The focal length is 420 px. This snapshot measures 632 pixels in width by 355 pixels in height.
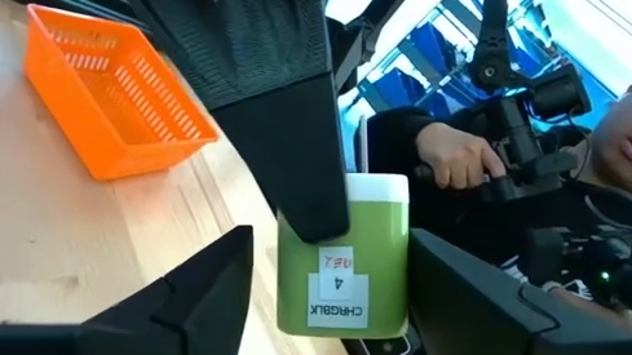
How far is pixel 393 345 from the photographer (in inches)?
15.59

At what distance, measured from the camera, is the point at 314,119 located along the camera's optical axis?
89 millimetres

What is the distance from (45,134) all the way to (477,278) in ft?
1.119

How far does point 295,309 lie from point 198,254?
2.5cm

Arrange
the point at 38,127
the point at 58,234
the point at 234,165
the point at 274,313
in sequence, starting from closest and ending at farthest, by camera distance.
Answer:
the point at 58,234, the point at 38,127, the point at 274,313, the point at 234,165

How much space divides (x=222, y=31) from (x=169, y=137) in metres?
0.334

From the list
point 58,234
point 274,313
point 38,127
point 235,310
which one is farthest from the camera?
point 274,313

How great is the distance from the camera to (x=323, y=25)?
0.088m

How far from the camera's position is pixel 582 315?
67 mm

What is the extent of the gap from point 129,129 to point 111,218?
4.62 inches

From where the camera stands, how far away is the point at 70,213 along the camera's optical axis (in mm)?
286

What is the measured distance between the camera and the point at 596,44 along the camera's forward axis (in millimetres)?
3031

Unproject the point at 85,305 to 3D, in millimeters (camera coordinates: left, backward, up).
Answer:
(145, -253, -80)

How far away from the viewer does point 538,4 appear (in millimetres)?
3144

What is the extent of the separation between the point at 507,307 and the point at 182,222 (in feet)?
1.081

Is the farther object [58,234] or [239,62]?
[58,234]

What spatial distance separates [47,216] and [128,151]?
6.9cm

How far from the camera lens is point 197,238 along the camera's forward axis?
1.186ft

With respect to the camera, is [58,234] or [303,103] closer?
[303,103]

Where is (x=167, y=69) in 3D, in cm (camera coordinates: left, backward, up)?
(14.4, -39.5, 10.5)

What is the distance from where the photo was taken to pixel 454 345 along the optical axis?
0.266ft

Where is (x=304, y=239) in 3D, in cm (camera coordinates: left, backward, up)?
(0.3, -9.2, -1.4)

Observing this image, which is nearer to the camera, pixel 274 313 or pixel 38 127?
pixel 38 127
